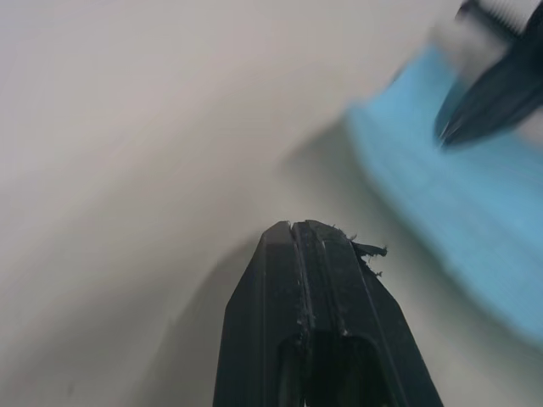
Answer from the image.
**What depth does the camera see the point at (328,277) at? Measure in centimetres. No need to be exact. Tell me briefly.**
The point at (328,277) has a depth from the camera of 6 centimetres.

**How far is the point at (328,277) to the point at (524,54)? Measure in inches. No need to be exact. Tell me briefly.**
The point at (328,277) and the point at (524,54) sit about 7 inches from each other.

